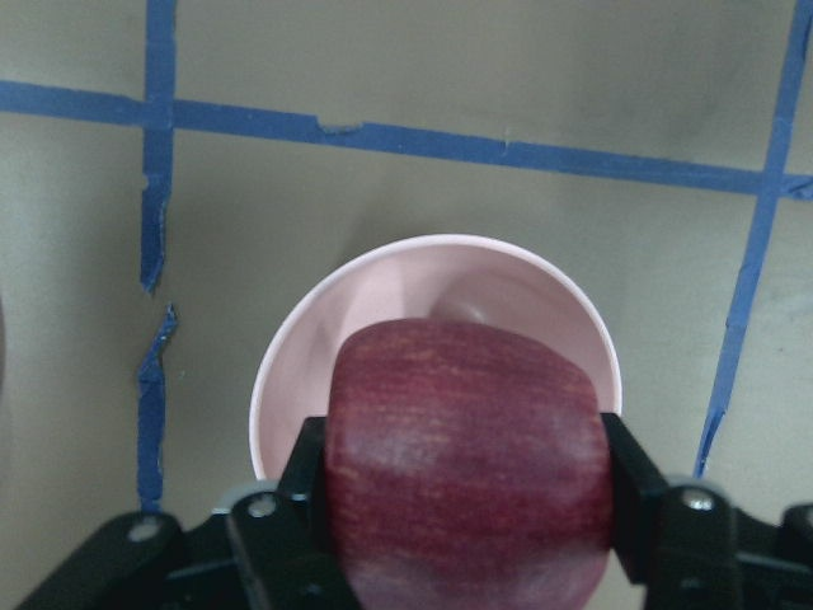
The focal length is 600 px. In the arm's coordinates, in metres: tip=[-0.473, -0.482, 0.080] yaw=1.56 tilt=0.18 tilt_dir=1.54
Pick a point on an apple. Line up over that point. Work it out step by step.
Apple: at (470, 482)
Going straight down, the gripper lands at: (459, 447)
Gap right in the picture ≈ -0.006 m
Gap up in the picture ≈ 0.009 m (measured in the arm's xy plane; from this camera angle, the point appears below the landing spot)
Picture right, in the arm's axes = (cos(yaw), sin(yaw)) = (cos(1.56), sin(1.56)) = (0.011, 1.000)
Picture up, in the arm's axes = (-sin(yaw), cos(yaw)) = (-1.000, 0.011)
Move = gap right * picture right + gap up * picture up = -0.006 * (0.011, 1.000) + 0.009 * (-1.000, 0.011) = (-0.009, -0.006) m
Target = tip + move = (-0.473, -0.482) + (-0.009, -0.006) = (-0.482, -0.488) m
Length of the move = sqrt((-0.009)^2 + (-0.006)^2) = 0.011 m
Already lined up (within 0.02 m)? 0.011 < 0.02, so yes
